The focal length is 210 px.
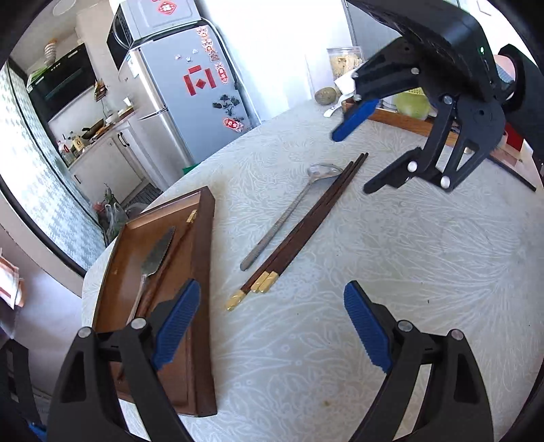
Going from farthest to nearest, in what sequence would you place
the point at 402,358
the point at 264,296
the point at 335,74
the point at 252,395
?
the point at 335,74
the point at 264,296
the point at 252,395
the point at 402,358

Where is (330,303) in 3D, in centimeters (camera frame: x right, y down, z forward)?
(5.1, 6.6, 16.3)

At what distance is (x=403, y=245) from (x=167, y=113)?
85.4cm

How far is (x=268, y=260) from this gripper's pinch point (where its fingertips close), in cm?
7.2

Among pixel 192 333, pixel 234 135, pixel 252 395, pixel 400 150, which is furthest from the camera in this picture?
pixel 234 135

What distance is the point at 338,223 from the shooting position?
0.215m

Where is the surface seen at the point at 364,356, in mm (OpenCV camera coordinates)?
(72, 100, 125)

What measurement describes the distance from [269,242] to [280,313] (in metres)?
0.079

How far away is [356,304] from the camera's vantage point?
95 millimetres

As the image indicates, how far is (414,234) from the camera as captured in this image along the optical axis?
177mm

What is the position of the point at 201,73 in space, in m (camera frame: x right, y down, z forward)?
(-0.287, -0.634, 0.674)

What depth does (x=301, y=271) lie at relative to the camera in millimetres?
191

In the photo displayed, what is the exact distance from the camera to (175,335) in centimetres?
7.7

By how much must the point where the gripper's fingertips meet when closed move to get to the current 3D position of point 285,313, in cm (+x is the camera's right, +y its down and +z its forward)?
(1.3, 4.2, 3.8)

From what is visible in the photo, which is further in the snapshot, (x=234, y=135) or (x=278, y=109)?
(x=234, y=135)

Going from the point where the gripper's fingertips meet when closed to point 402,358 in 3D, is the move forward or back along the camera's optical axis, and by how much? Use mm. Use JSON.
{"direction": "back", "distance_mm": 81}

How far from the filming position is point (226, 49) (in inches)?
26.74

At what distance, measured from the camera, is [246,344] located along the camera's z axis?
0.516ft

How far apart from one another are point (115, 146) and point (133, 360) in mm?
2090

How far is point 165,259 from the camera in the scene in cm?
23.5

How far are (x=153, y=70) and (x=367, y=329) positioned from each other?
2.988 feet

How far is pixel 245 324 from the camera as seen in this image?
0.170 metres

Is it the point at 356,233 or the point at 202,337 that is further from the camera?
the point at 356,233

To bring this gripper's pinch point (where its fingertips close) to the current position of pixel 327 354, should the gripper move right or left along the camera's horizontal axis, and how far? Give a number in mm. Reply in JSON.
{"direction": "right", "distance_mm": 45}

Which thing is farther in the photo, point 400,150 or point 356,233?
point 400,150

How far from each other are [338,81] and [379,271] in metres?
0.460

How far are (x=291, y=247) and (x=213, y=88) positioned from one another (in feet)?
2.825
